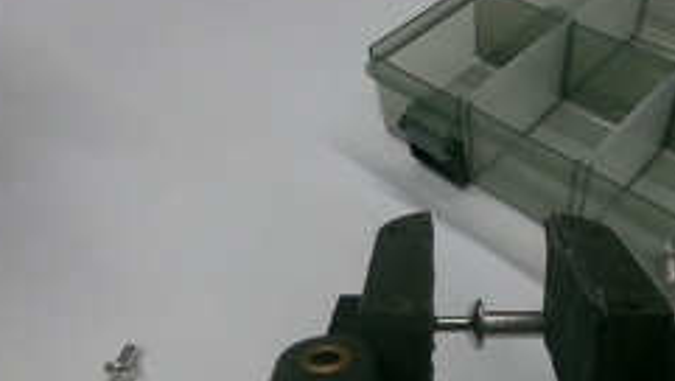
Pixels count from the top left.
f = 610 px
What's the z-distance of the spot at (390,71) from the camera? 8.9 in
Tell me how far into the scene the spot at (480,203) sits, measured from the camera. 9.0 in
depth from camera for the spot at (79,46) 13.9 in
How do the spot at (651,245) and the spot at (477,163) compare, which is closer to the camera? the spot at (651,245)
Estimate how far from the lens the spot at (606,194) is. 6.9 in
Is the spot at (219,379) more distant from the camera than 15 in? no
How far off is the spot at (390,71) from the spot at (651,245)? 4.3 in
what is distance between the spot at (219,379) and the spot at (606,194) 5.3 in
